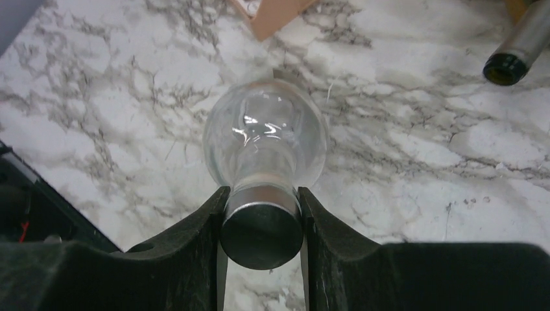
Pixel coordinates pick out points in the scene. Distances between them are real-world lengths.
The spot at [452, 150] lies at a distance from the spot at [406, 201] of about 73 millimetres.
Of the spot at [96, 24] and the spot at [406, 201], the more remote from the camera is the spot at [96, 24].
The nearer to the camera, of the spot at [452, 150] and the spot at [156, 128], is the spot at [452, 150].
